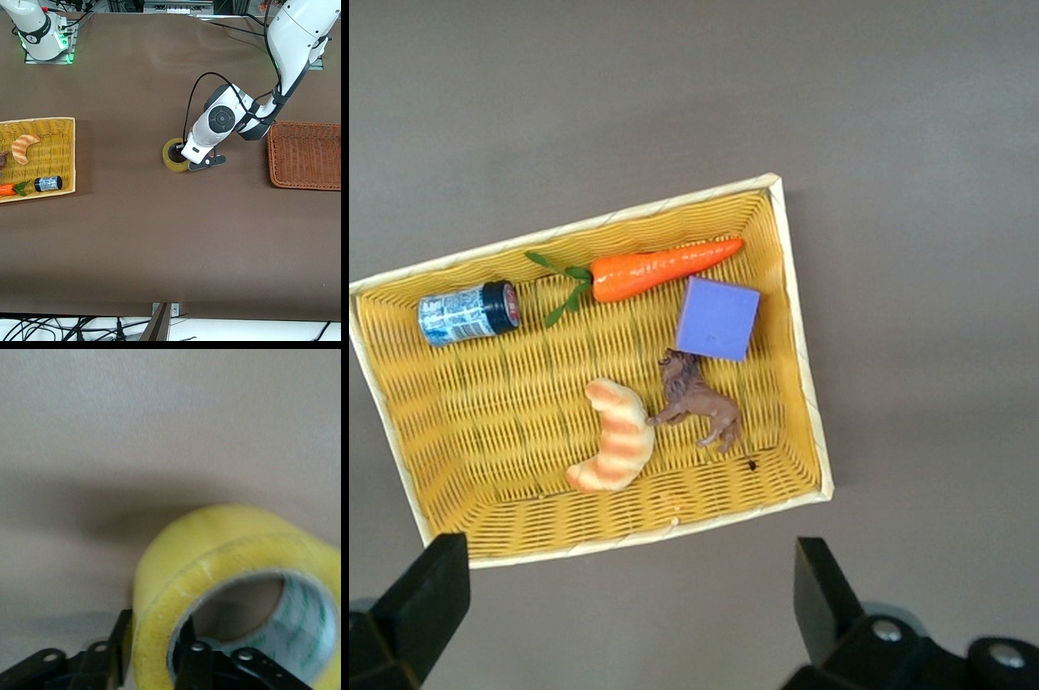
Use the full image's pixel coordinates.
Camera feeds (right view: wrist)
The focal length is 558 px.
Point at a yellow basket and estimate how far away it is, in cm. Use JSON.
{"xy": [375, 367], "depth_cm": 49.5}
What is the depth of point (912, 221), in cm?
51.8
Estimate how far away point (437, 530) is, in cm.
53.6
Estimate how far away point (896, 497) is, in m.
0.564
